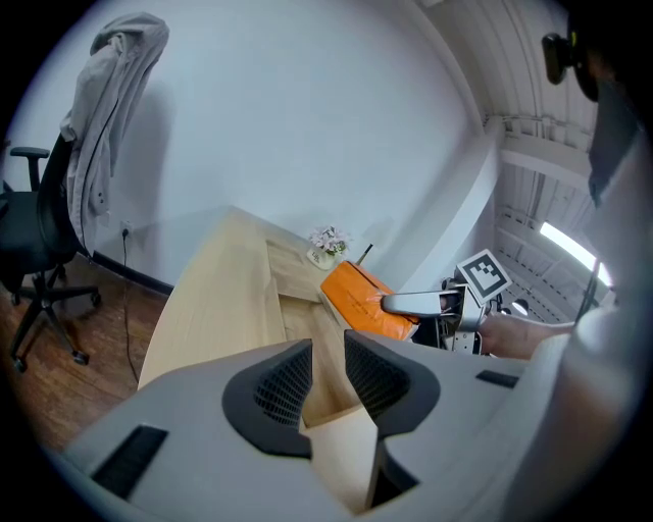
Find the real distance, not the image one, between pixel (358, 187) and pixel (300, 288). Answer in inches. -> 32.3 inches
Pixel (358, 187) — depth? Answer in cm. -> 90.2 centimeters
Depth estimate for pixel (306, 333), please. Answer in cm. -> 29.8 centimeters
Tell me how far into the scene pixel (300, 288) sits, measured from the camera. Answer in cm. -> 31.4 centimeters
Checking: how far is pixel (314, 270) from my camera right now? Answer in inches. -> 24.4 inches
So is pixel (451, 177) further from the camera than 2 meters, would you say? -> no
